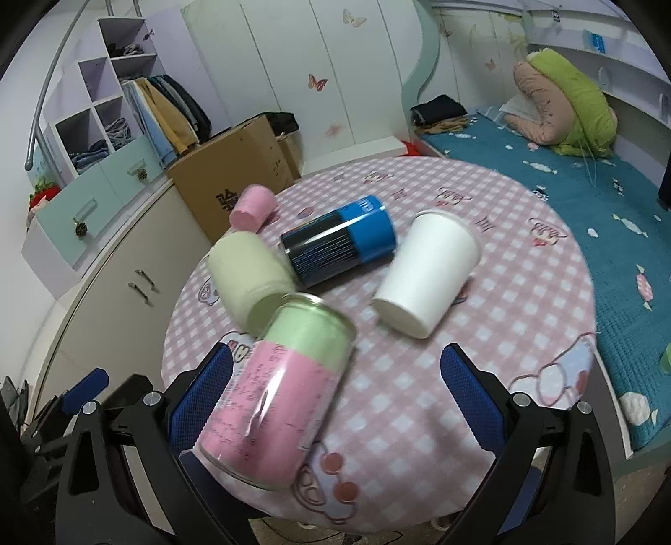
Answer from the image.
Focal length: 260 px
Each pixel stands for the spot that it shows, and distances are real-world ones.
Query: Based on this photo, what's the distance between point (511, 227) and point (154, 355)? Use a full sentence.
Result: Point (154, 355) lies at a distance from point (511, 227) of about 39.8 inches.
Query: From where this photo was taken, how far away is point (549, 254)? Tell me briefly.
Result: The camera is separated from point (549, 254) by 8.1 inches.
Query: Identify whichever of point (307, 474) and point (511, 227) lies farther from the camera. Use a full sentence.
Result: Comparing point (307, 474) with point (511, 227), the object at greater depth is point (511, 227).
